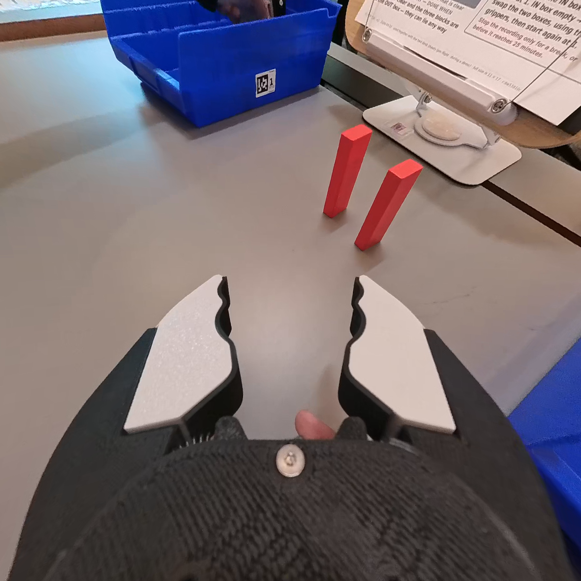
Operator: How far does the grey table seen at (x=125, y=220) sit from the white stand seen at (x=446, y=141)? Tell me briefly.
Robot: approx 46.5cm
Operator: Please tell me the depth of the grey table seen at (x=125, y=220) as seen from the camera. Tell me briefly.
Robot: Looks like 26.5cm.
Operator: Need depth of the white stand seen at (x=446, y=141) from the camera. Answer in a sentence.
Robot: The white stand seen at (x=446, y=141) sits about 38.1cm away.
